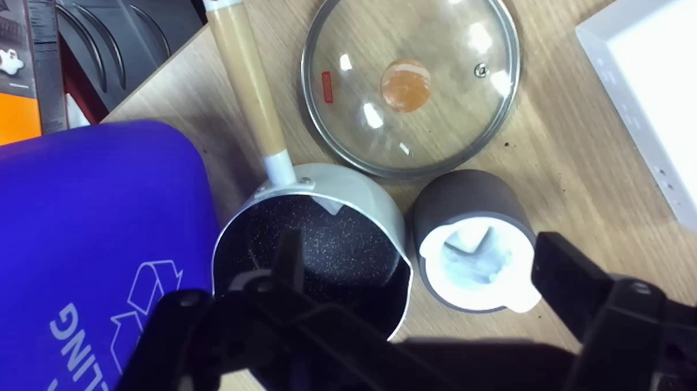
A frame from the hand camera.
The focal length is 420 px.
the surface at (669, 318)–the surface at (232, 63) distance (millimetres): 263
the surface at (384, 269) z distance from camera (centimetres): 42
